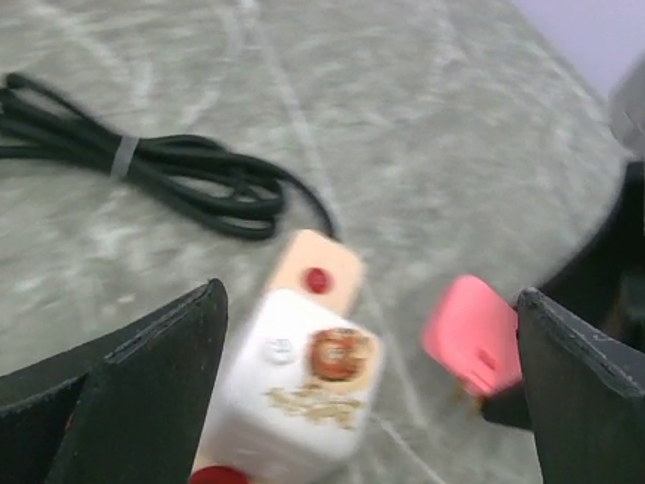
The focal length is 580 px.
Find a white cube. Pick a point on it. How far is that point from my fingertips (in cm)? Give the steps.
Where the fingertips would meet: pixel (370, 300), depth: about 14.9 cm
White cube: pixel (301, 369), depth: about 21.7 cm
Ahead = object depth - fingertip depth = 21.7 - 14.9 = 6.8 cm
Right of the fingertips: about -2.9 cm
Down from the fingertips: about 3.4 cm
Total distance = sqrt(ahead^2 + right^2 + down^2) = sqrt(6.8^2 + (-2.9)^2 + 3.4^2) = 8.1 cm
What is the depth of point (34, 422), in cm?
7.2
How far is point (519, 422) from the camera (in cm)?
27.4
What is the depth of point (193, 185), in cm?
34.7
